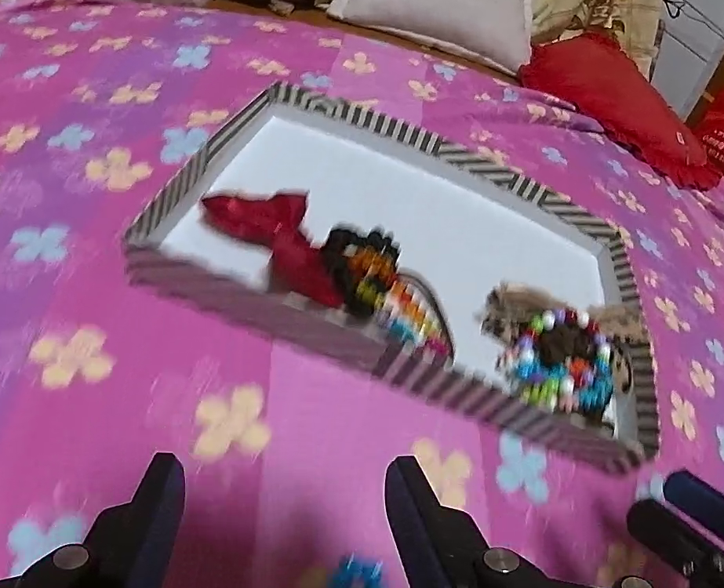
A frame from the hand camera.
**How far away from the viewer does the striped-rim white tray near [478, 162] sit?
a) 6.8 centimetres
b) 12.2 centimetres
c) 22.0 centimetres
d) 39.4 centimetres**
d)

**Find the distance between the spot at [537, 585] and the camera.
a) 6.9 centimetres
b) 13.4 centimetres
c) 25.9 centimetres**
a)

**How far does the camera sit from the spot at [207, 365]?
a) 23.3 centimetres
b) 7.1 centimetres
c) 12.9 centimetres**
a)

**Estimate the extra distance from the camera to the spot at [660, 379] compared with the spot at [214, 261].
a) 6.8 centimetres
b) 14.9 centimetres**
a)

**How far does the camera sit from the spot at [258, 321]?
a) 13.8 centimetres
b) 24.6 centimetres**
b)

